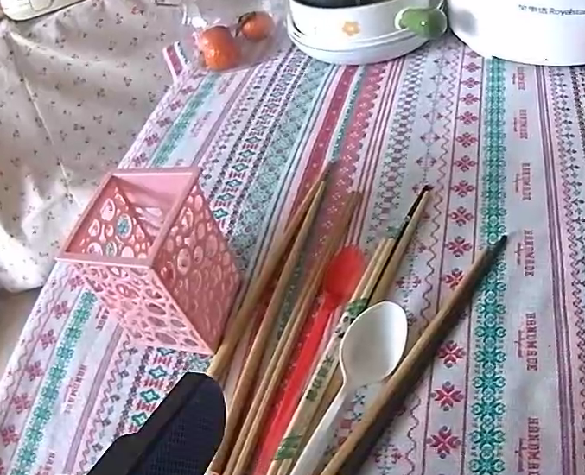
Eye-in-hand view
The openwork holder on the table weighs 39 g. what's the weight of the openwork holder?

39 g

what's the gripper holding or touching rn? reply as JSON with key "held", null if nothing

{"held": null}

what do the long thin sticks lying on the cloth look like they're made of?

mostly wood or bamboo

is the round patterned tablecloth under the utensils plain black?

No, the cloth under the utensils has colourful patterned stripes, and its visible edge is straight rather than round.

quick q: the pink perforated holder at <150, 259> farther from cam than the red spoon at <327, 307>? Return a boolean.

False

